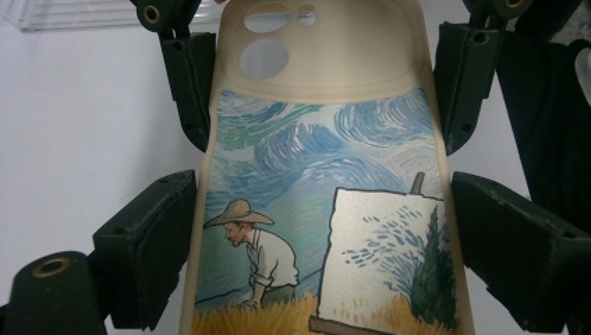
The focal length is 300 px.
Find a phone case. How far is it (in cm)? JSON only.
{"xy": [325, 256], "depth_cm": 7.9}
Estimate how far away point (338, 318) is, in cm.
7.4
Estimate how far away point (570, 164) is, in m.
0.273
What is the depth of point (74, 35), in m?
0.252
